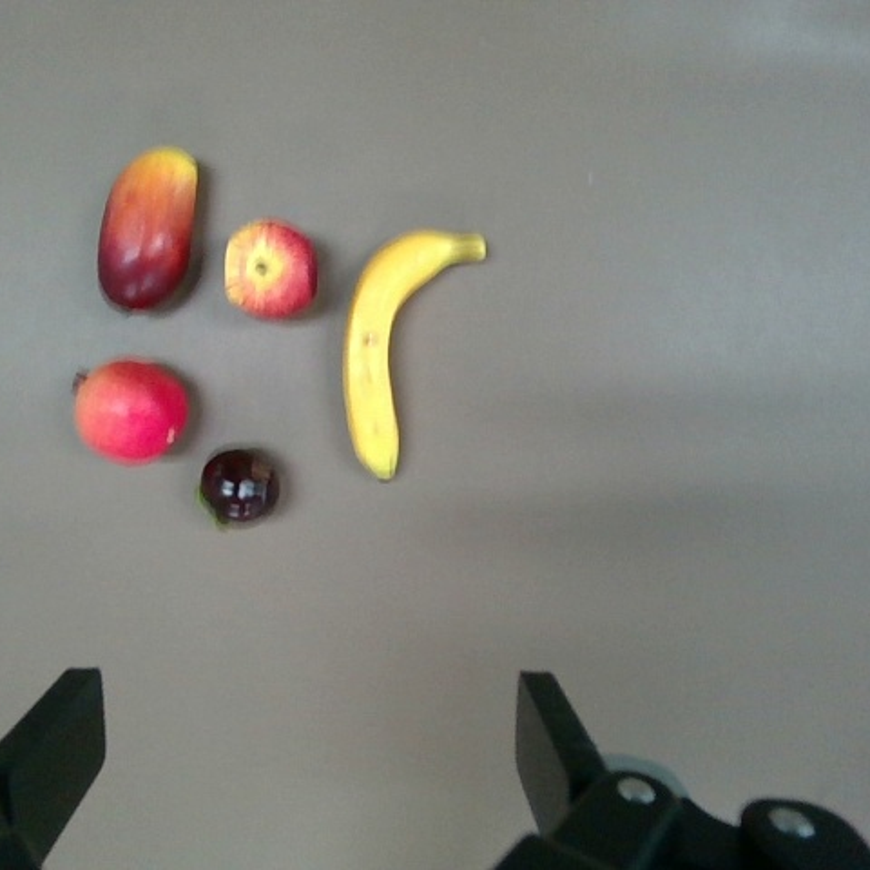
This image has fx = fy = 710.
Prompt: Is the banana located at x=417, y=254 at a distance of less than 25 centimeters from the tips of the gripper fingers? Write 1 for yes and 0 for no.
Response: 0

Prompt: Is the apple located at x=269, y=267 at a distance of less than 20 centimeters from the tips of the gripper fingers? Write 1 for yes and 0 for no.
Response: 0

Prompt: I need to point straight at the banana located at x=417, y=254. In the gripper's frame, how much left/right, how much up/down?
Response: right: 5.6 centimeters and up: 16.7 centimeters

